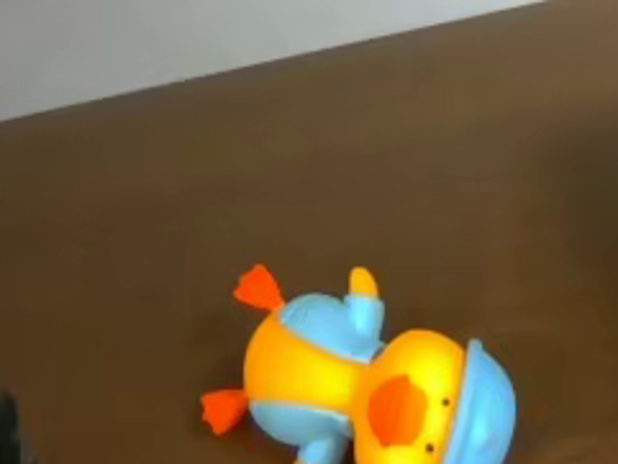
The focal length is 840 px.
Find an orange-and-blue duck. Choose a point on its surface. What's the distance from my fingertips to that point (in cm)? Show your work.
Where the fingertips would meet: at (427, 430), depth ~ 9.5 cm
Orange-and-blue duck: at (406, 401), depth ~ 26.9 cm
Ahead = object depth - fingertip depth = 26.9 - 9.5 = 17.4 cm
Right of the fingertips ~ -0.8 cm
Down from the fingertips ~ 5.2 cm
Straight-line distance = sqrt(ahead**2 + right**2 + down**2) = sqrt(17.4**2 + (-0.8)**2 + 5.2**2) = 18.2 cm
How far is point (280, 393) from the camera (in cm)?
28.3
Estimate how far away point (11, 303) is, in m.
0.425
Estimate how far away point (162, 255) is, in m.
0.435
